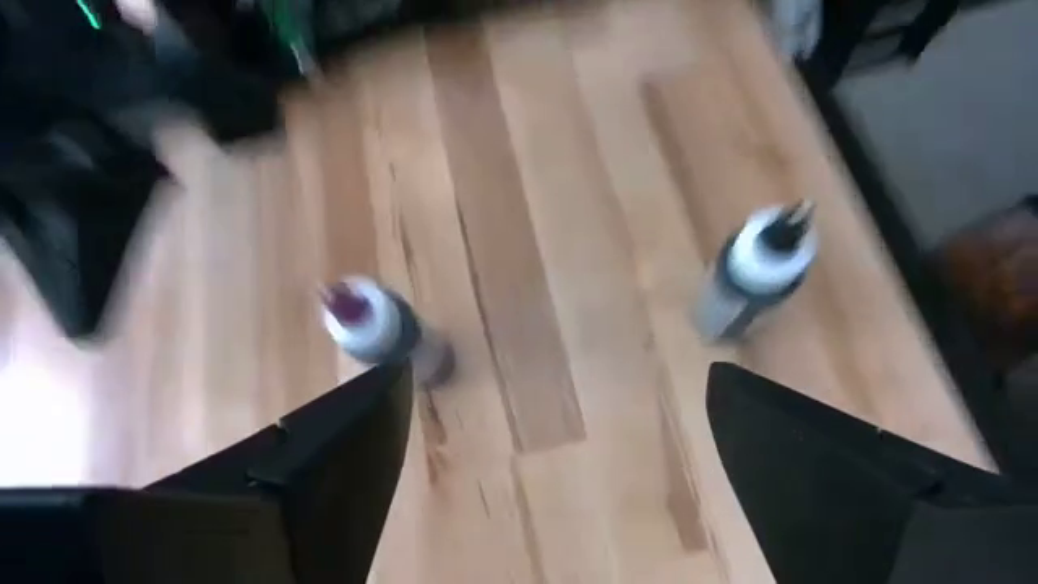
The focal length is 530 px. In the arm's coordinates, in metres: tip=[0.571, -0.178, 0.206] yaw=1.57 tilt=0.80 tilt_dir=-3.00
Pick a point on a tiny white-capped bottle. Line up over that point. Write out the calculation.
Tiny white-capped bottle: at (758, 270)
Where the gripper would land: (594, 479)
Error right in the image ≈ 0.070 m
Error up in the image ≈ 0.066 m
Image right, in the arm's axes = (cos(yaw), sin(yaw)) = (cos(1.57), sin(1.57)) = (0.001, 1.000)
Image up, in the arm's axes = (-sin(yaw), cos(yaw)) = (-1.000, 0.001)
Move = error right × image right + error up × image up = 0.070 × (0.001, 1.000) + 0.066 × (-1.000, 0.001) = (-0.066, 0.070) m
New position = tip + move = (0.571, -0.178) + (-0.066, 0.070) = (0.505, -0.108) m
Length of the move = √((-0.066)² + 0.070²) = 0.096 m
Lined up already (within 0.02 m)? 0.096 ≥ 0.02, so no
